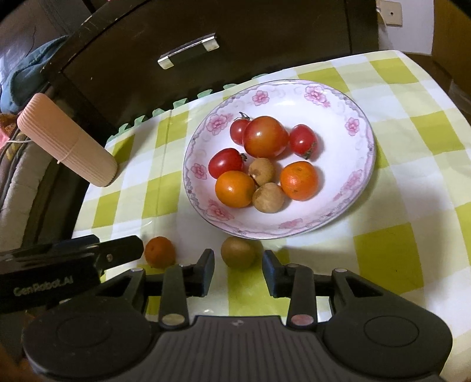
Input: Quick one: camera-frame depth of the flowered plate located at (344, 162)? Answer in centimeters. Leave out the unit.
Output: 17.7
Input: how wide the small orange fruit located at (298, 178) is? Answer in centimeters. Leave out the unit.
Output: 3.1
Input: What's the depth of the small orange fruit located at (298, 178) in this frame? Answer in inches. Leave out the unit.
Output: 6.6
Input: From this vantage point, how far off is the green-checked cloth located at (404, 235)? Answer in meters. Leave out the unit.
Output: 0.142
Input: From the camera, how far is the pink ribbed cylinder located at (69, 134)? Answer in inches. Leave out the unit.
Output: 8.7
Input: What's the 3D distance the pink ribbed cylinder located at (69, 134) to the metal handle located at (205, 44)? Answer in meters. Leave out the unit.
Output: 0.218
